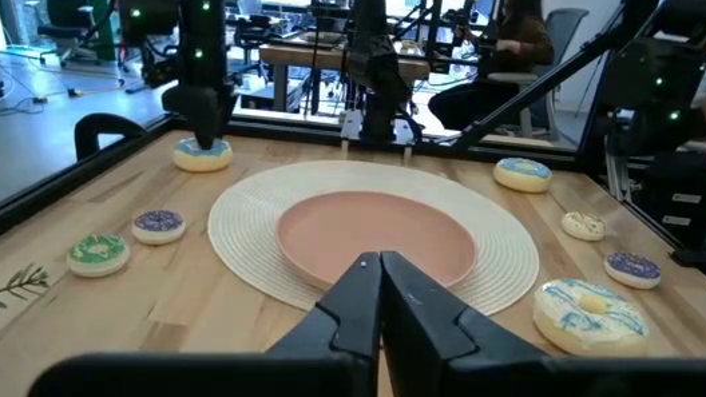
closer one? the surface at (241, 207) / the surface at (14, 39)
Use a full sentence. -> Of the surface at (241, 207) and the surface at (14, 39), the camera is closer to the surface at (241, 207).
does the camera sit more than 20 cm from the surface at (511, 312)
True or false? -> True
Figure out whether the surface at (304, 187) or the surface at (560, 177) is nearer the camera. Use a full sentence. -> In this photo, of the surface at (560, 177) and the surface at (304, 187), the one closer to the camera is the surface at (304, 187).
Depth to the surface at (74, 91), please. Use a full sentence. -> The surface at (74, 91) lies at roughly 398.8 cm from the camera.
